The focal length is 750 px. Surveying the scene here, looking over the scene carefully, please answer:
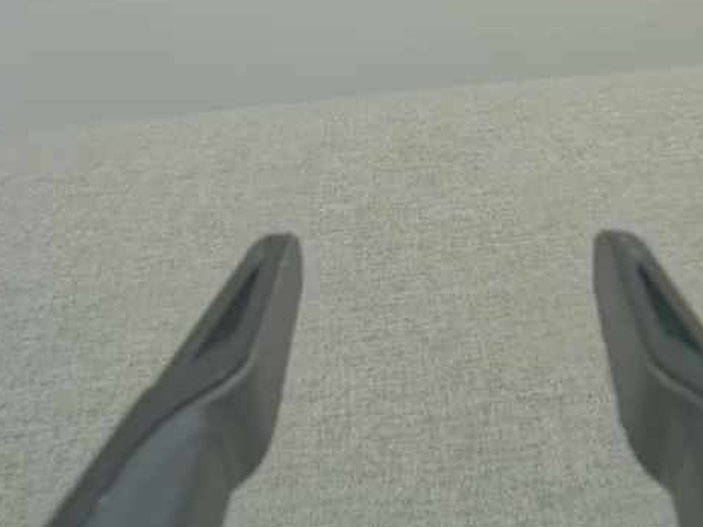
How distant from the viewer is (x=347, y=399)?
22.8 cm

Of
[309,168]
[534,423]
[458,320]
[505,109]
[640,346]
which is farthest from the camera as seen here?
[505,109]

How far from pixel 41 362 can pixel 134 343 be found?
30 mm

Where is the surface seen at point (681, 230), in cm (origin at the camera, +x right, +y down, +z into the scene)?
(12.4, -1.2, 26.7)

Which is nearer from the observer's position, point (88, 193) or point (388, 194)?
point (388, 194)

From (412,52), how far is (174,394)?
1.952 ft

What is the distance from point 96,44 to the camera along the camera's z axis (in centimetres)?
63.8

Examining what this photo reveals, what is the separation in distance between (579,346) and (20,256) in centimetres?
22.0

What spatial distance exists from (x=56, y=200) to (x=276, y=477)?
191 millimetres

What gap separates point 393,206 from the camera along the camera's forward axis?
30.3 cm

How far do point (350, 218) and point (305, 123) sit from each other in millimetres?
104

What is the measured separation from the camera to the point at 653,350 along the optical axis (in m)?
0.082

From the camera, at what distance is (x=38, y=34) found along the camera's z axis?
0.634 m

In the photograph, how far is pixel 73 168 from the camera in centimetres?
36.8

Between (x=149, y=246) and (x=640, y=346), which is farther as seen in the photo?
(x=149, y=246)

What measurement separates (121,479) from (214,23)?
603 millimetres

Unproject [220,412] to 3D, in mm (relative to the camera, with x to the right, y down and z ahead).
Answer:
(-13, 15, 79)

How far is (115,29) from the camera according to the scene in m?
0.630

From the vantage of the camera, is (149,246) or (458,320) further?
(149,246)

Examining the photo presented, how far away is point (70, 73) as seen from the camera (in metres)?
0.659

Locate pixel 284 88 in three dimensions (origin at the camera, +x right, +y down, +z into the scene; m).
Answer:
(-0.059, -0.159, 0.662)

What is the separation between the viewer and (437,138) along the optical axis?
34.7 cm

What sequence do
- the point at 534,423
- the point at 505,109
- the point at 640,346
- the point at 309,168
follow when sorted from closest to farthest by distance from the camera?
the point at 640,346 → the point at 534,423 → the point at 309,168 → the point at 505,109
